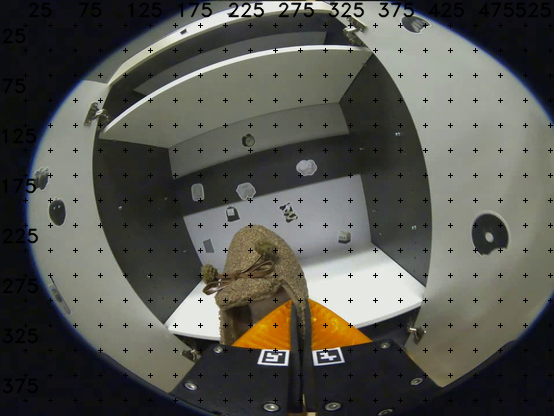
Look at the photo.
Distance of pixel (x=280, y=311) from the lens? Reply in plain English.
Looks like 114 mm.

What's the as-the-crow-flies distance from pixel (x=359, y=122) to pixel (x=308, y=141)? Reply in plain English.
About 146 mm apart.

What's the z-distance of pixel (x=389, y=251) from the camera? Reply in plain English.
368 mm or so.

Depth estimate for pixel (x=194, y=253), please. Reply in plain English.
Around 514 mm.

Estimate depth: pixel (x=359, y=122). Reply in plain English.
Its depth is about 349 mm.

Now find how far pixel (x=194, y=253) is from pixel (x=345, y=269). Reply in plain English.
Around 434 mm.

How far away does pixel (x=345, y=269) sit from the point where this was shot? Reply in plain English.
It's about 394 mm away.

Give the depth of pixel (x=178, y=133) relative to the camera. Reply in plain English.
It's about 406 mm away.

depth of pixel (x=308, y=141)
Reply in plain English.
Estimated at 449 mm.

